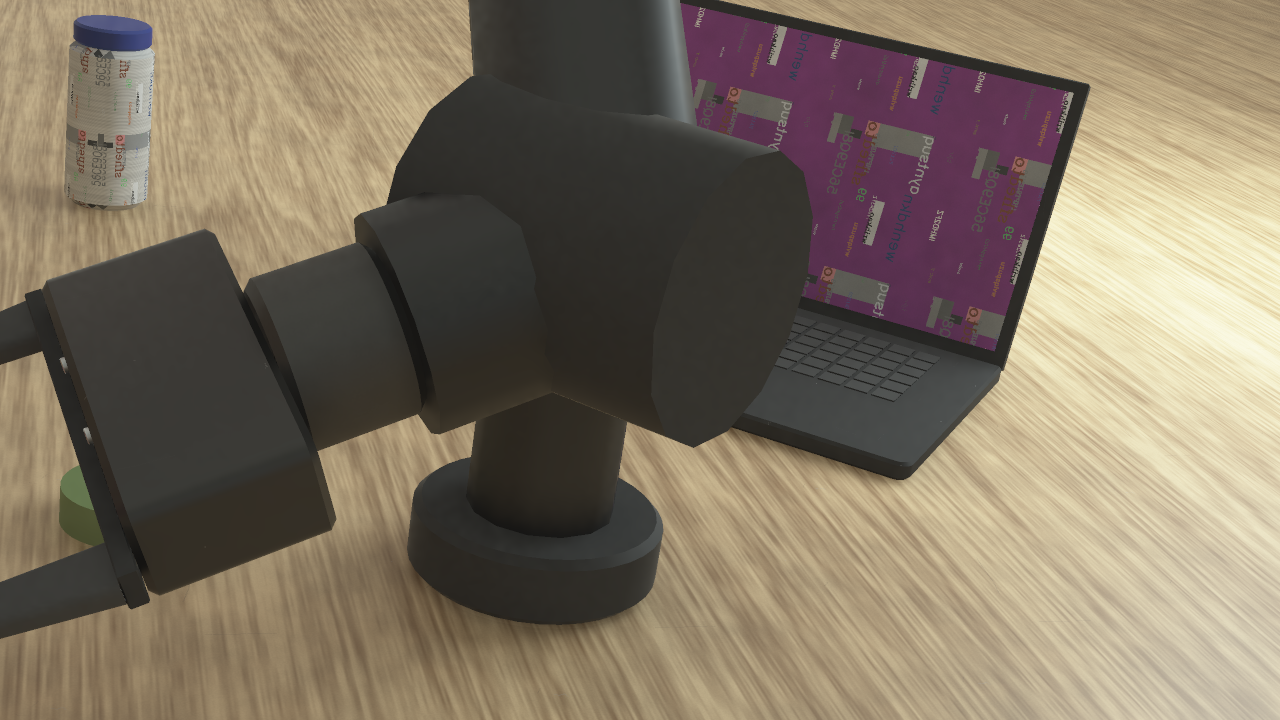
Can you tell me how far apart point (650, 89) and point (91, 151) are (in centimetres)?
84.0

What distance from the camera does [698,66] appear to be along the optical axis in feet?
4.446

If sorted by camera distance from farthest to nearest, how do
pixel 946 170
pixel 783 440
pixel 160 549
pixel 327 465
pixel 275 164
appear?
pixel 275 164, pixel 946 170, pixel 783 440, pixel 327 465, pixel 160 549

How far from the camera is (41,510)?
0.869 meters

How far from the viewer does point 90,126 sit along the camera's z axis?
1289mm

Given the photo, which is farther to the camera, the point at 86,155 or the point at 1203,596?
the point at 86,155

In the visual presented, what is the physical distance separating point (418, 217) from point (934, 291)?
0.797m

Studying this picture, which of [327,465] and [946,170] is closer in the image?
[327,465]

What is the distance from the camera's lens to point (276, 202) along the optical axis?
1.401m

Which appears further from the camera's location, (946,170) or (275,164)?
(275,164)

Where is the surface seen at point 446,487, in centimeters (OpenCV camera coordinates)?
(-9.7, 6.4, 88.1)

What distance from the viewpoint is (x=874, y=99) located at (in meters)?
1.304

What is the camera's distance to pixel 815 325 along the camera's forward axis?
4.199ft

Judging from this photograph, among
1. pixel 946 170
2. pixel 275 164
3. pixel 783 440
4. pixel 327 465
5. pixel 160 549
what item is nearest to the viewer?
pixel 160 549

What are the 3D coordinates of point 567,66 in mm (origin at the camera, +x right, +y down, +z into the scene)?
(-23, -94, 561)

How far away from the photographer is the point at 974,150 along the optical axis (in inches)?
50.21

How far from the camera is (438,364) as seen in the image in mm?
521

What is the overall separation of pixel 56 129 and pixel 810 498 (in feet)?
2.671

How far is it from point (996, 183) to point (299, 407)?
841 millimetres

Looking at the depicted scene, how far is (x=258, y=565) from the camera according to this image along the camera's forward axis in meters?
0.850

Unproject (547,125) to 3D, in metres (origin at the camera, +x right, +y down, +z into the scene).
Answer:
(-0.029, -0.073, 0.545)

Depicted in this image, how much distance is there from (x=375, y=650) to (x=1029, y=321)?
0.768 meters

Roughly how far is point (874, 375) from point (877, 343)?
0.066 meters
